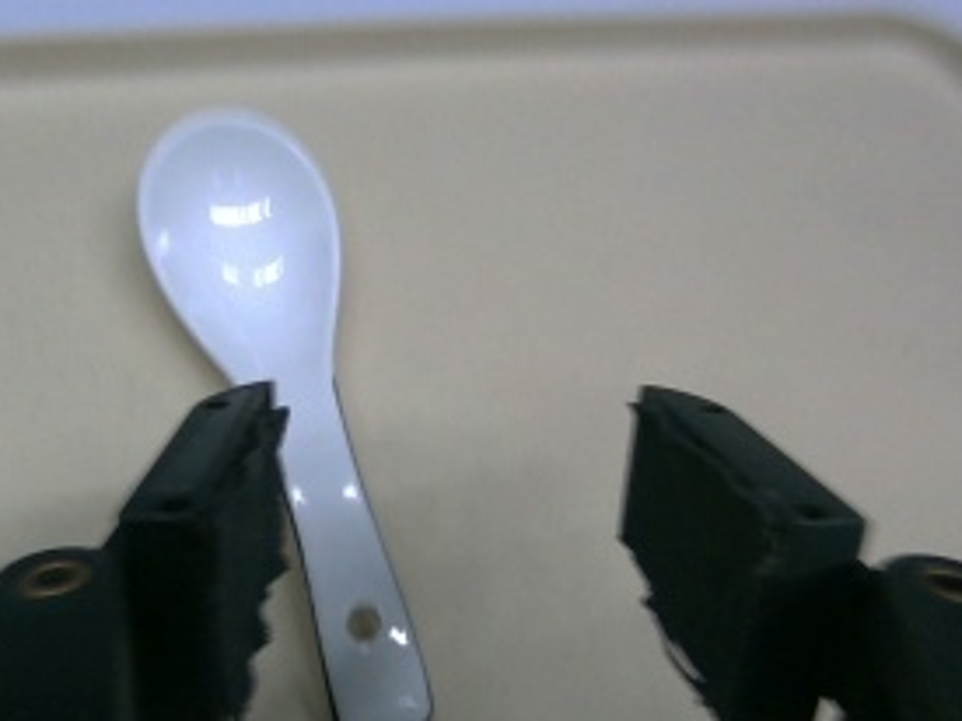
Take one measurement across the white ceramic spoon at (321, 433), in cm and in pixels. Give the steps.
Physical size ≈ 13.4 cm
Edges: (194, 115), (430, 703)
Size in the image = √((430 − 194)² + (703 − 115)²) = 634 px
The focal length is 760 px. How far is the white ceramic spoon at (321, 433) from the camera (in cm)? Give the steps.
Distance from the camera = focal length × physical size / size in the image = 760 × 13.4 / 634 = 16.1 cm
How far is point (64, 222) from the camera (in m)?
0.18
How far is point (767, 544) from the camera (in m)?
0.07
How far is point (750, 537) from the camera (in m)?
0.08
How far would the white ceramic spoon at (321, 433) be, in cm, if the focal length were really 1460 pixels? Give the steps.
Distance from the camera = focal length × physical size / size in the image = 1460 × 13.4 / 634 = 30.9 cm
